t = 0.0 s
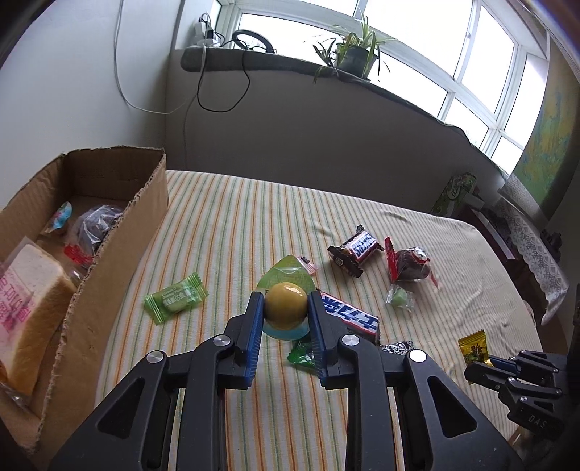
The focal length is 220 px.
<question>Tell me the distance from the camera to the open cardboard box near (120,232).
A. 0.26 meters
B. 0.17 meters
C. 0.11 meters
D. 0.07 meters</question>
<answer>C.</answer>
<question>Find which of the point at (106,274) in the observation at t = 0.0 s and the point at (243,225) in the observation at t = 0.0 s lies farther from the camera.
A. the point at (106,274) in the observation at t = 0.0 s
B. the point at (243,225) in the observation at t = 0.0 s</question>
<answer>B.</answer>
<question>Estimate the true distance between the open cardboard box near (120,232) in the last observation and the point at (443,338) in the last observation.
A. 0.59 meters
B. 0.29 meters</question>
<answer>B.</answer>
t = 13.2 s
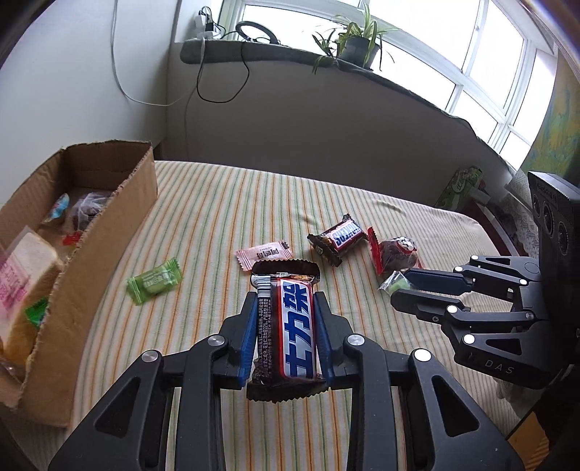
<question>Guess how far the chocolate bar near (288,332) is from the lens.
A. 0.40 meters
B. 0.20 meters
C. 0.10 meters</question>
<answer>C.</answer>
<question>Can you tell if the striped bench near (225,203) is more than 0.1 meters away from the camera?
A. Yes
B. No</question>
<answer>A.</answer>
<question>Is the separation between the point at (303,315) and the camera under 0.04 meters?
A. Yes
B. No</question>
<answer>B.</answer>
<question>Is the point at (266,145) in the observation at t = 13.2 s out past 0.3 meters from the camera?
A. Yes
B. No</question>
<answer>A.</answer>
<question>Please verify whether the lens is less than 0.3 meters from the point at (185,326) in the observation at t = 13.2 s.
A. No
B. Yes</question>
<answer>B.</answer>
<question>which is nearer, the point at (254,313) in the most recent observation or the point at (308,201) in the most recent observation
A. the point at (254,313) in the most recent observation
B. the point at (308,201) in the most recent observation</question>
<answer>A.</answer>
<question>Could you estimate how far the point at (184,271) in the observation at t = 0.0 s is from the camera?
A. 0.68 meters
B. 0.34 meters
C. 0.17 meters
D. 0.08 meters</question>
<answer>C.</answer>
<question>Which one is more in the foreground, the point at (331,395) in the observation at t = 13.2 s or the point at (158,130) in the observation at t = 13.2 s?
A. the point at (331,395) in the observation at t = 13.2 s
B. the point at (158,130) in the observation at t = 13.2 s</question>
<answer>A.</answer>
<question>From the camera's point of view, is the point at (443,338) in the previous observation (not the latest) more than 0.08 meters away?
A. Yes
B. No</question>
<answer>A.</answer>
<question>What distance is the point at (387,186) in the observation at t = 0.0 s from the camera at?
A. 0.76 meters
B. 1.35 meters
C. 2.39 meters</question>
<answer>A.</answer>
